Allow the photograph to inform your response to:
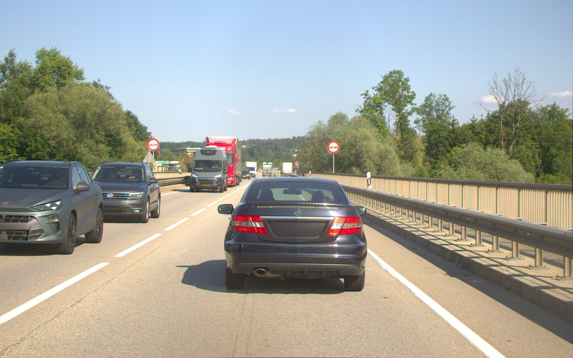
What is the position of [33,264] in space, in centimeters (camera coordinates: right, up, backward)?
(-391, -138, -1591)

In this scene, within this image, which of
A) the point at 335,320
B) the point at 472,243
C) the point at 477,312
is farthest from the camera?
the point at 472,243

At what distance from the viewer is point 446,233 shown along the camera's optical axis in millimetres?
21747

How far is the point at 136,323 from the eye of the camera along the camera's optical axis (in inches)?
399

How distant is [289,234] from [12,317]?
303cm

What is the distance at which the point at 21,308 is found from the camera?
36.1ft

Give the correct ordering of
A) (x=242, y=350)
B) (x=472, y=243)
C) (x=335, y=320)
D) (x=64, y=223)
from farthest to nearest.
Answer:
(x=472, y=243) → (x=64, y=223) → (x=335, y=320) → (x=242, y=350)

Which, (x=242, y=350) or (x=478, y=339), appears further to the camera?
(x=478, y=339)

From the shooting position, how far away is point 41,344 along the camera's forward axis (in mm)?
8817

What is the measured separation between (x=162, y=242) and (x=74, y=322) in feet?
35.2

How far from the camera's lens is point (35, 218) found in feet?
54.3

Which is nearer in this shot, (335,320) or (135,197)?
(335,320)

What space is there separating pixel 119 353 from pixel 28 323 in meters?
1.86

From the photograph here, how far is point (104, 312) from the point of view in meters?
10.9

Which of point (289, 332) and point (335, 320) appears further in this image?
point (335, 320)

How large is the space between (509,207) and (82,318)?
12375 mm

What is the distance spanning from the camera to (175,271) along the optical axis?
1532 centimetres

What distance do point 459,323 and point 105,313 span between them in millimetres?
3661

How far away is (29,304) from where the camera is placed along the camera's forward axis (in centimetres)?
1129

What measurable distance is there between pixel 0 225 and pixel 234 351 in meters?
9.11

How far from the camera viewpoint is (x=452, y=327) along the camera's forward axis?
10144mm

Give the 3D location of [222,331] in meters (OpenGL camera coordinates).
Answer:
(-0.58, -1.45, -9.57)

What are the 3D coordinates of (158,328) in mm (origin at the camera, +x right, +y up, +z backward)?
(-1214, -1459, -9831)
